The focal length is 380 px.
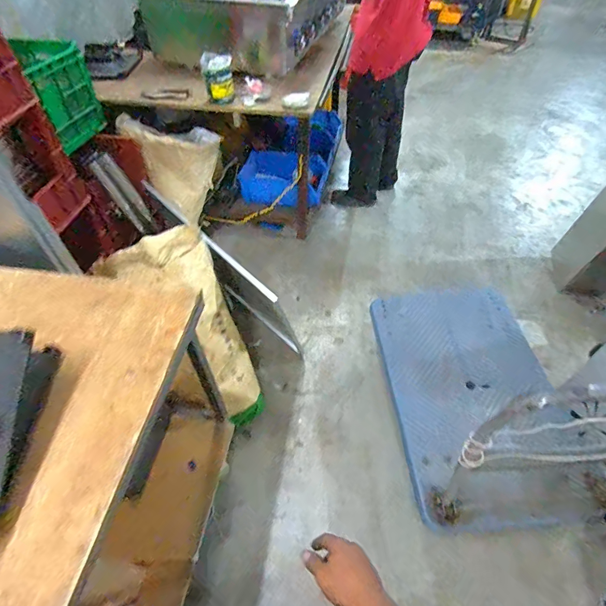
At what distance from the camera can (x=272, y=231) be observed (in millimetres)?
2263

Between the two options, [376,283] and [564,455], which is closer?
[564,455]

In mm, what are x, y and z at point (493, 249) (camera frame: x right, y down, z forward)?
(1105, -311, 2192)

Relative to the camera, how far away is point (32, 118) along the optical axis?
1.102 metres

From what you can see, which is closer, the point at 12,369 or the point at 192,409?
the point at 12,369

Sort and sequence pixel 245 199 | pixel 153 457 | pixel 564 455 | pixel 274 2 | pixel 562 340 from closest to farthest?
pixel 564 455 < pixel 153 457 < pixel 274 2 < pixel 562 340 < pixel 245 199

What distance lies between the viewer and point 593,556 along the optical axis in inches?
45.18

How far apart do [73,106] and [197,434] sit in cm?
138.2

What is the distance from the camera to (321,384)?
64.42 inches

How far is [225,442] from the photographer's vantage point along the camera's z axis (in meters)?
1.254

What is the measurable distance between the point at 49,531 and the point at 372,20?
209.8 cm

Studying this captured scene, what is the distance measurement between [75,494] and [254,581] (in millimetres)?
876

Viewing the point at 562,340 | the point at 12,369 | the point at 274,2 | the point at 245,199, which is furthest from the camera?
the point at 245,199

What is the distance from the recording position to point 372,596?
0.472 m

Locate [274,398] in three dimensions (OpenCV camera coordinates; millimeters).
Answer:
(-124, 409, 1624)

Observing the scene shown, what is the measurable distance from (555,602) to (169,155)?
7.396 feet

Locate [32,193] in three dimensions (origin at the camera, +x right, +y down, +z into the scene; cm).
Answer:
(-88.4, -35.8, 123.3)

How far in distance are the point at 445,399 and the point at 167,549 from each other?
1.045m

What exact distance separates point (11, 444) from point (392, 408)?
4.146 ft

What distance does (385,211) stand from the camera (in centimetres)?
246.6

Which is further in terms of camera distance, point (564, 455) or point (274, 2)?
point (274, 2)

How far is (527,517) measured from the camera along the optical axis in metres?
1.198

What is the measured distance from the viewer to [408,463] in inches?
54.21
